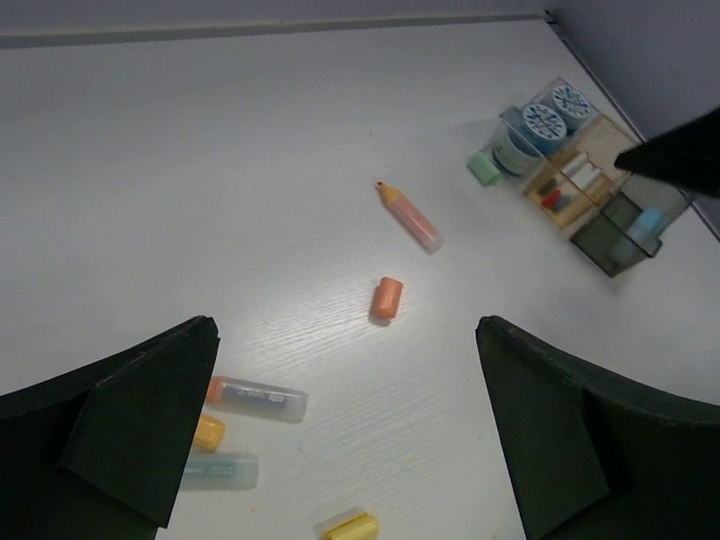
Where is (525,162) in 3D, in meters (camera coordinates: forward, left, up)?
(0.550, -0.204, 0.143)

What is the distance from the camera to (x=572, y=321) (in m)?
0.50

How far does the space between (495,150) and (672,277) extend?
0.29 metres

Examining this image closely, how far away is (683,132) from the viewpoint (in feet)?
1.05

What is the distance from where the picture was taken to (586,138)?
2.019ft

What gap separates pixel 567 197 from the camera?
1.772 ft

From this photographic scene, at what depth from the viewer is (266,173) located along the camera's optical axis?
1.589ft

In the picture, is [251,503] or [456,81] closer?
[251,503]

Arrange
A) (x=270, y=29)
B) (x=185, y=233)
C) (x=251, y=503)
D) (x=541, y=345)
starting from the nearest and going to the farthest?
(x=541, y=345) → (x=251, y=503) → (x=185, y=233) → (x=270, y=29)

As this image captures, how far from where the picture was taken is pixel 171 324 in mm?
388

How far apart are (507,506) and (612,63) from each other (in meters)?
0.76

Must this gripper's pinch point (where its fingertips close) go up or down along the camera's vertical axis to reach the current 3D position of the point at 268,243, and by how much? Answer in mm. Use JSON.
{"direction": "up", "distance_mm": 50}

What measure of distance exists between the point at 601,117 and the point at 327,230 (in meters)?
0.41

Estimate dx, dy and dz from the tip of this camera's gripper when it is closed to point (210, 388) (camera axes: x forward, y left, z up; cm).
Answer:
(21.6, 12.1, -7.7)

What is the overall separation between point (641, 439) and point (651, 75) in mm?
859

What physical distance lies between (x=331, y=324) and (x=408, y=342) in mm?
80

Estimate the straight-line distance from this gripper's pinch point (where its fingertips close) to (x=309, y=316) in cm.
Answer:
28.0

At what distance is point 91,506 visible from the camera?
84 millimetres

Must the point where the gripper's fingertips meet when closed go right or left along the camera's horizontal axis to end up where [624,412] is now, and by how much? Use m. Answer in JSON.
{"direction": "right", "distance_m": 0.046}

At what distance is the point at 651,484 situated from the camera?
0.06 m

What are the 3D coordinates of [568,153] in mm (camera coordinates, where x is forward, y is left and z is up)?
(596, -280, 168)

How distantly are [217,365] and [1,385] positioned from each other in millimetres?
158

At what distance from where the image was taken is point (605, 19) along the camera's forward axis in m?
0.76

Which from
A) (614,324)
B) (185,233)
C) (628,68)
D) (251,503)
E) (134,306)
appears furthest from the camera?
(628,68)

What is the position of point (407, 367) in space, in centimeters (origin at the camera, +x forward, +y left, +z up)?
(42.8, -4.3, -8.8)

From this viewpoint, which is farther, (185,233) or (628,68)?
(628,68)
